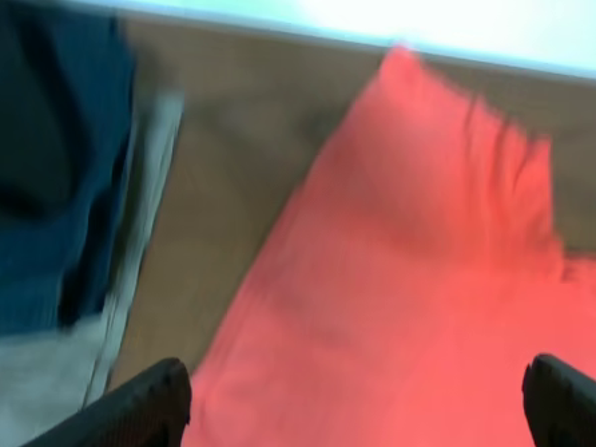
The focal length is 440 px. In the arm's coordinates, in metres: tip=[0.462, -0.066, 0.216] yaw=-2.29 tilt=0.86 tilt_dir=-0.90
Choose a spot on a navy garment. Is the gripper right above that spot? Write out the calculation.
Navy garment: at (18, 280)
Where the gripper would land: (290, 393)
Gap right in the image ≈ -0.169 m
Gap up in the image ≈ 0.059 m
Image right, in the arm's axes = (cos(yaw), sin(yaw)) = (cos(-2.29), sin(-2.29)) = (-0.659, -0.752)
Image up, in the arm's axes = (-sin(yaw), cos(yaw)) = (0.752, -0.659)
Move = gap right × image right + gap up × image up = -0.169 × (-0.659, -0.752) + 0.059 × (0.752, -0.659) = (0.156, 0.088) m
Goal = tip + move = (0.462, -0.066) + (0.156, 0.088) = (0.618, 0.022) m
Distance to move = √(0.156² + 0.088²) = 0.179 m
Lined up (within 0.02 m)? 0.179 ≥ 0.02, so no
